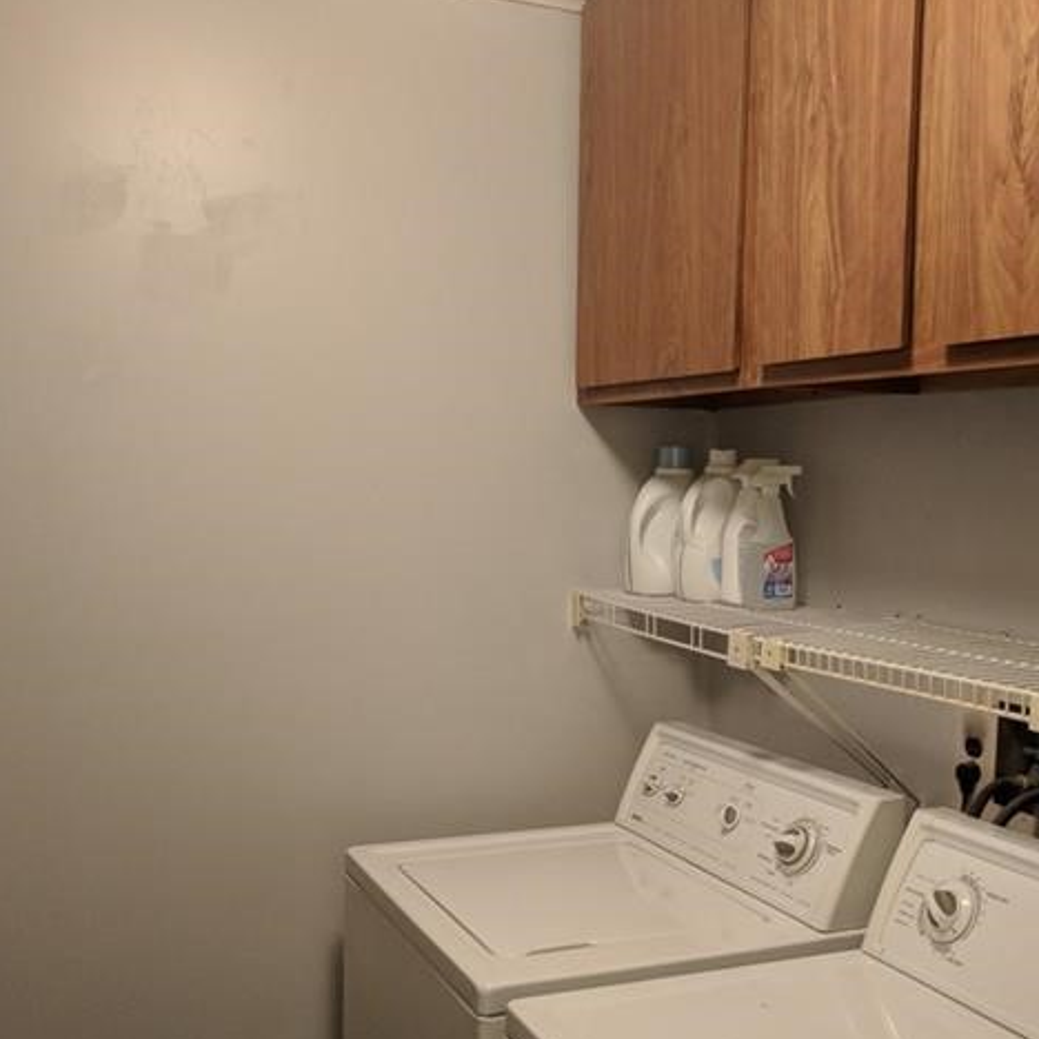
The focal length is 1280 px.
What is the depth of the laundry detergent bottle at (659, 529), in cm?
240.8
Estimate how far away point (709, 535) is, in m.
2.284
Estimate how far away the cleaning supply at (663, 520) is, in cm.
240.8
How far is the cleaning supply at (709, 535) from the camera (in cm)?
232.9
